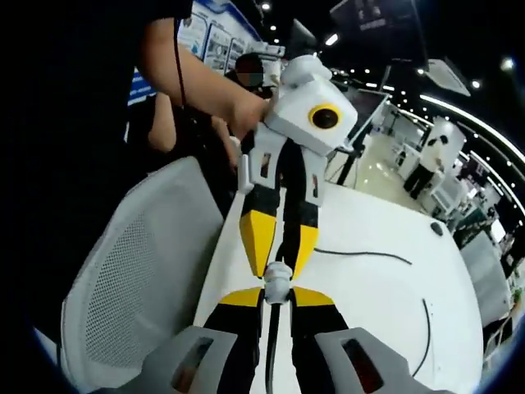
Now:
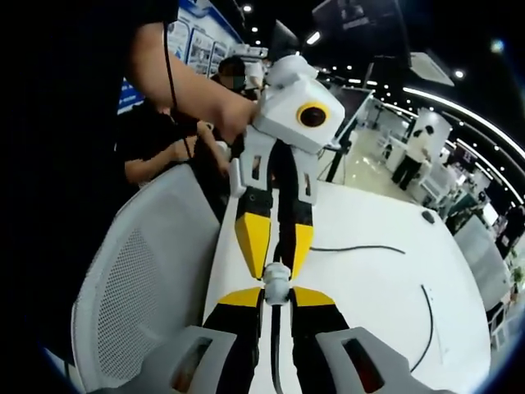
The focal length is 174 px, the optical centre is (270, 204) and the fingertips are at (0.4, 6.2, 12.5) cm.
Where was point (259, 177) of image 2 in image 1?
[268, 175]
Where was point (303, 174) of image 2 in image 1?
[312, 175]
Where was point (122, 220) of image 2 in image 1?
[125, 207]
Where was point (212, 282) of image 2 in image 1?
[210, 276]
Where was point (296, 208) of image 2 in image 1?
[302, 209]
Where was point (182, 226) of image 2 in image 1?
[185, 218]
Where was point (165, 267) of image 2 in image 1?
[164, 257]
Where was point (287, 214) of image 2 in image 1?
[292, 214]
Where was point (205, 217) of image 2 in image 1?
[209, 210]
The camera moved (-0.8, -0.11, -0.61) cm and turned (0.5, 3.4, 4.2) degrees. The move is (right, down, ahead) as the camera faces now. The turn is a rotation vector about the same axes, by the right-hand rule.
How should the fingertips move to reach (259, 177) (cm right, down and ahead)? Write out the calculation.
In image 1: (268, 175)
Lens distortion: small
Without the rotation = (268, 175) rotated by (-0.5, -3.4, -4.2) degrees = (256, 177)
Shift in x = 256 - 259 = -3 px, too small to triangulate
Depth by eye: about 14.3 cm
Right of the camera = (x - centre x) * depth / focal length = (259 - 270) * 14.3 / 174 = -0.9 cm
Down from the camera = (y - centre y) * depth / focal length = (177 - 204) * 14.3 / 174 = -2.2 cm
From the fingertips = (right, down, depth) - fingertips = (-0.9, -2.2, 14.3) - (0.4, 6.2, 12.5) = (-1.3, -8.4, 1.8) cm
Between the fingers? no
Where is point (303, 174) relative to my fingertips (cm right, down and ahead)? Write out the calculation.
In image 1: (312, 175)
Lens distortion: small
Without the rotation = (312, 175) rotated by (-0.5, -3.4, -4.2) degrees = (299, 174)
Shift in x = 299 - 303 = -4 px, too small to triangulate
Depth by eye: about 16.5 cm
Right of the camera: about 3.3 cm
Down from the camera: about -2.9 cm
From the fingertips = (right, down, depth) - fingertips = (3.3, -2.9, 16.5) - (0.4, 6.2, 12.5) = (2.9, -9.1, 4.0) cm
Between the fingers? no
